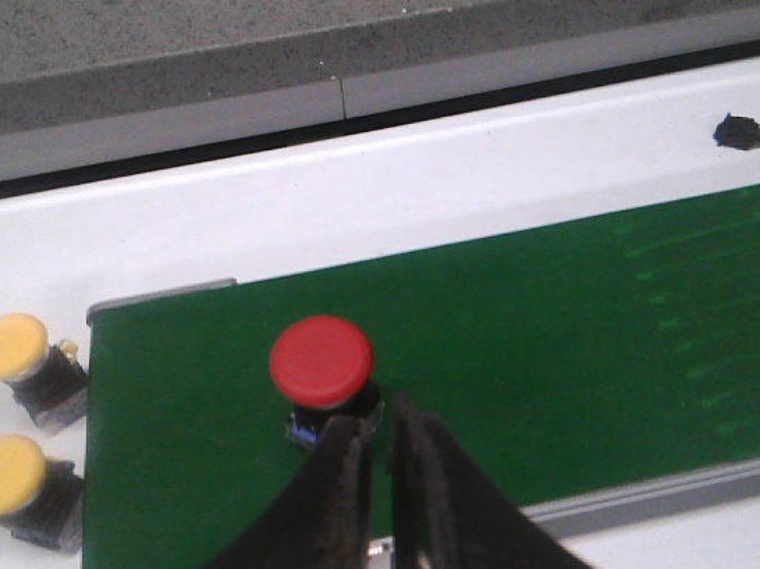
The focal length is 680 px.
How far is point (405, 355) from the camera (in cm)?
33.6
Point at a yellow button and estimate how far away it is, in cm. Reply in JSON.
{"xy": [10, 344], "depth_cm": 34.7}
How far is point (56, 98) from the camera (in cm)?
44.4
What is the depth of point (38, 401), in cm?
37.3
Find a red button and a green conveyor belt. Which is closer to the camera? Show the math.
Red button: pixel (323, 355), depth: about 27.5 cm
Green conveyor belt: pixel (617, 348), depth: about 33.1 cm
Comparison: 27.5 < 33.1
Answer: red button
